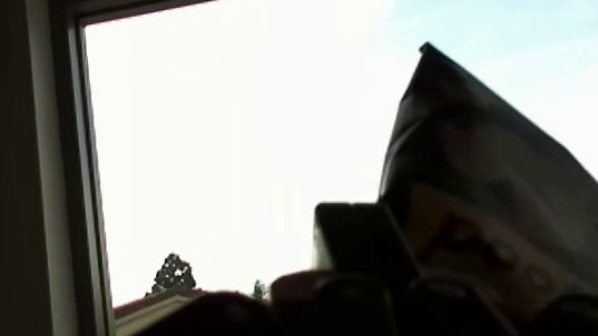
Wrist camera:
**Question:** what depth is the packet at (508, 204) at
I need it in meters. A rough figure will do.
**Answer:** That's 0.2 m.

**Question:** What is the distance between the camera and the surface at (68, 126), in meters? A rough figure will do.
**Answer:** I'd say 1.5 m.

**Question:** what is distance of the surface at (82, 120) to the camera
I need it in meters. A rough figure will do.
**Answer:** Roughly 1.5 m.

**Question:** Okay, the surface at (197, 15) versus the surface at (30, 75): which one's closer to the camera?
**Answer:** Pretty sure it's the surface at (30, 75).

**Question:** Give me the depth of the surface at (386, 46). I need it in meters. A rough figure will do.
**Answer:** Roughly 1.6 m.

